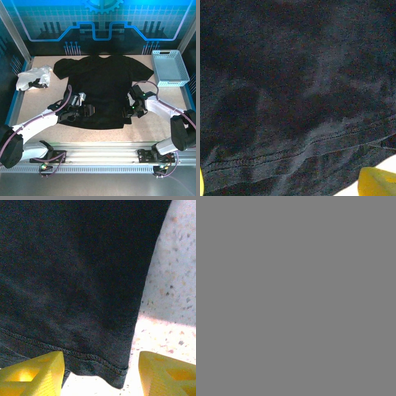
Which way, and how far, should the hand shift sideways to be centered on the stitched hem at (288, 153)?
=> right by 0.7 cm
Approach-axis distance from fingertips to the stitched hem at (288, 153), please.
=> 8.2 cm
